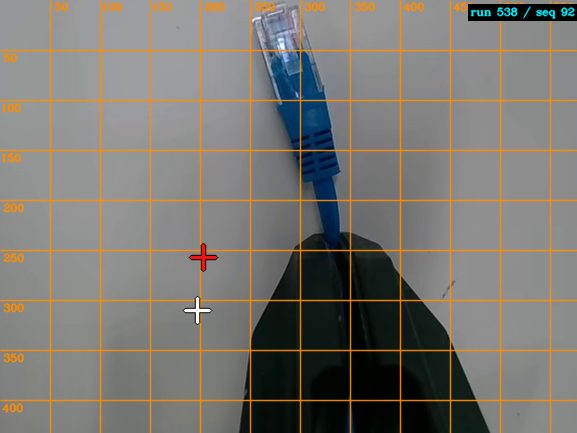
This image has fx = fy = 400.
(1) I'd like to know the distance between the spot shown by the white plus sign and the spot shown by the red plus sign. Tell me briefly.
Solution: Straight line: 1.6 cm.
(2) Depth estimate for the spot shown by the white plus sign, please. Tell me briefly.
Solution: Somewhere near 11.7 cm.
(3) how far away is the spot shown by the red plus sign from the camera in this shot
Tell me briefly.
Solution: I'd say 11.4 cm.
